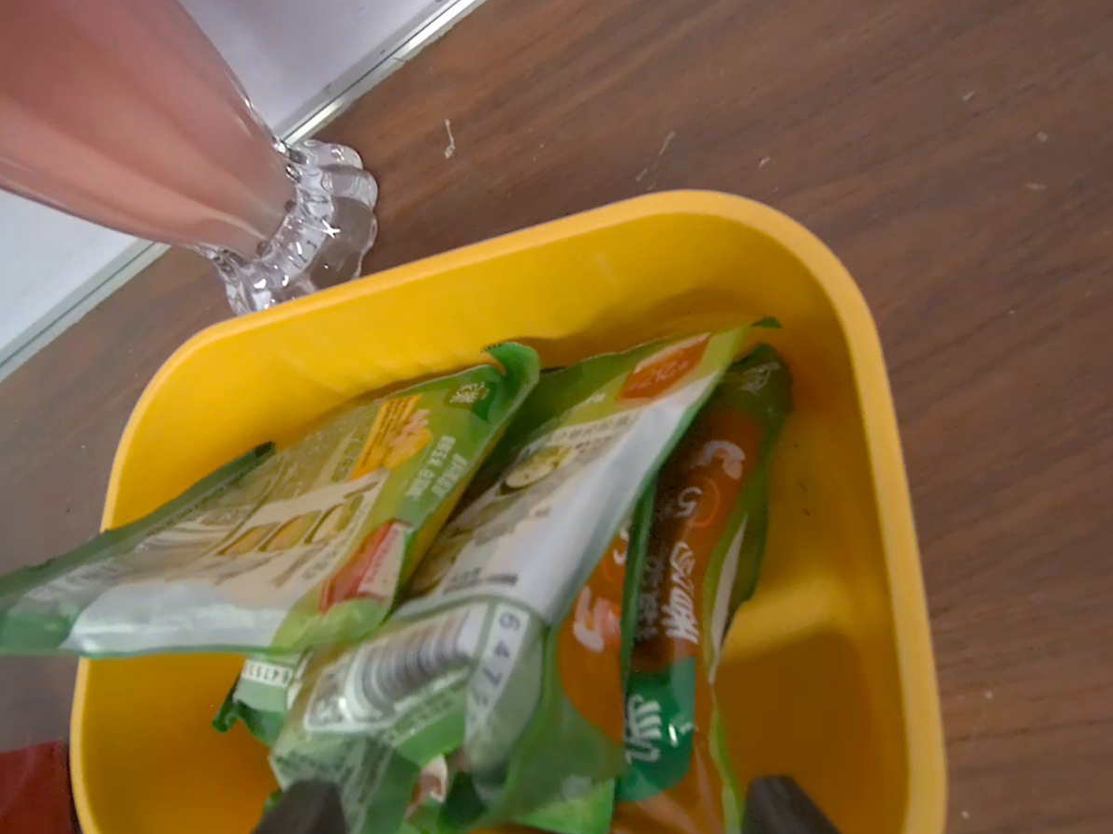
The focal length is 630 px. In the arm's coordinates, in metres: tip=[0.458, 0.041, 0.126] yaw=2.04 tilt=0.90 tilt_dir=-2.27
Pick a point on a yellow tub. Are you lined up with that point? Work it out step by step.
Yellow tub: pixel (608, 279)
Where the gripper would land if lowered straight down: (557, 781)
Offset right in the picture ~ 0.002 m
Offset up in the picture ~ 0.112 m
Picture right, in the arm's axes = (cos(yaw), sin(yaw)) = (cos(2.04), sin(2.04)) = (-0.452, 0.892)
Picture up, in the arm's axes = (-sin(yaw), cos(yaw)) = (-0.892, -0.452)
Move = offset right * picture right + offset up * picture up = 0.002 * (-0.452, 0.892) + 0.112 * (-0.892, -0.452) = (-0.101, -0.049) m
Goal = tip + move = (0.458, 0.041) + (-0.101, -0.049) = (0.357, -0.008) m
Distance to move = sqrt((-0.101)**2 + (-0.049)**2) = 0.112 m
Lined up (within 0.02 m)? 0.112 >= 0.02, so no
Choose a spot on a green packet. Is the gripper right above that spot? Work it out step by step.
Green packet: pixel (271, 563)
Where the gripper would land if lowered straight down: (557, 781)
Offset right in the picture ~ -0.074 m
Offset up in the picture ~ 0.038 m
Picture right, in the arm's axes = (cos(yaw), sin(yaw)) = (cos(2.04), sin(2.04)) = (-0.452, 0.892)
Picture up, in the arm's axes = (-sin(yaw), cos(yaw)) = (-0.892, -0.452)
Move = offset right * picture right + offset up * picture up = -0.074 * (-0.452, 0.892) + 0.038 * (-0.892, -0.452) = (0.000, -0.083) m
Goal = tip + move = (0.458, 0.041) + (0.000, -0.083) = (0.458, -0.042) m
Distance to move = sqrt(0.000**2 + (-0.083)**2) = 0.083 m
Lined up (within 0.02 m)? 0.083 >= 0.02, so no
